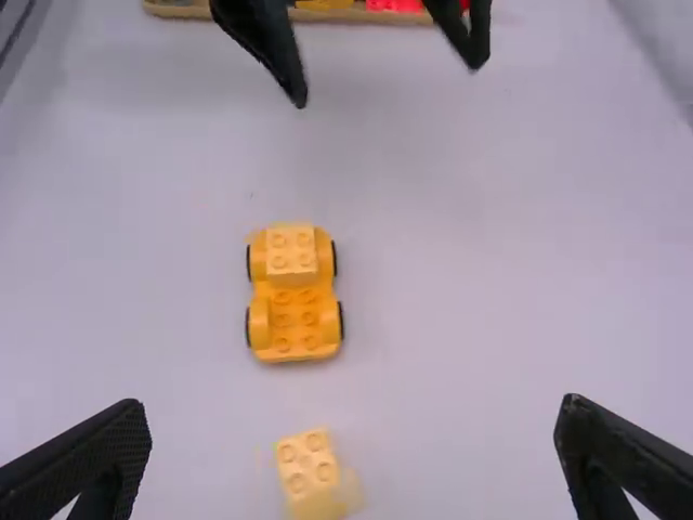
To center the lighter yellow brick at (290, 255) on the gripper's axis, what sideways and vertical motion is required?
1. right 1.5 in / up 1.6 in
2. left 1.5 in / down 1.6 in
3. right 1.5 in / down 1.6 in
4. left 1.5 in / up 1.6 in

2

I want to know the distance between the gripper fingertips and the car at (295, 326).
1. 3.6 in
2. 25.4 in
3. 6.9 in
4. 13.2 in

3

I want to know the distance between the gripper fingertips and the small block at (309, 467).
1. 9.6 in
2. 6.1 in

2

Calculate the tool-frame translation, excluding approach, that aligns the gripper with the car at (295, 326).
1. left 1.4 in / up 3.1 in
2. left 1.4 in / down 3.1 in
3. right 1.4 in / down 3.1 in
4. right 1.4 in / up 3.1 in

2

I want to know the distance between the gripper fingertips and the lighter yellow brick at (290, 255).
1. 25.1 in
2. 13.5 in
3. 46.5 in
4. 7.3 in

4

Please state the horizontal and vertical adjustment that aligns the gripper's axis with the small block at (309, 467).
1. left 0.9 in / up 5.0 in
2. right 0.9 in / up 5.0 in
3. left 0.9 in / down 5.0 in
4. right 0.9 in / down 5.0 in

3

